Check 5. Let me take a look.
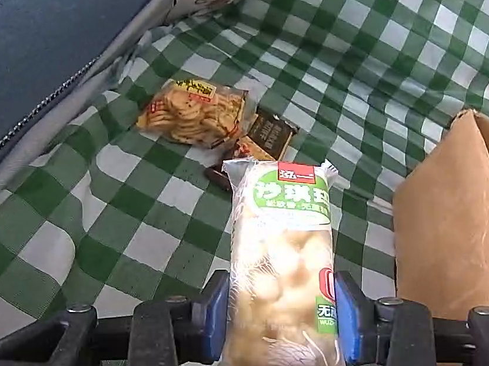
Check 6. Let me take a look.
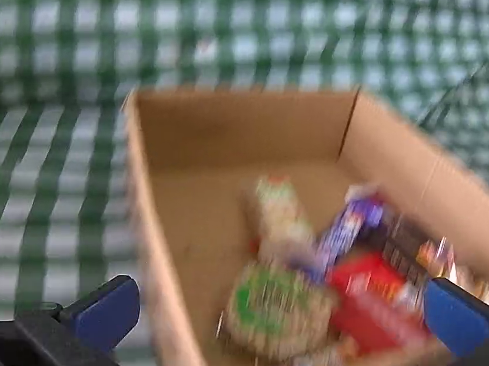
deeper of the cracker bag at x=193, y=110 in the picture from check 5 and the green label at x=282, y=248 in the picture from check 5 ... The cracker bag.
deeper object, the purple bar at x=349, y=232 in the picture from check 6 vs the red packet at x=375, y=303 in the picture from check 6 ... The purple bar.
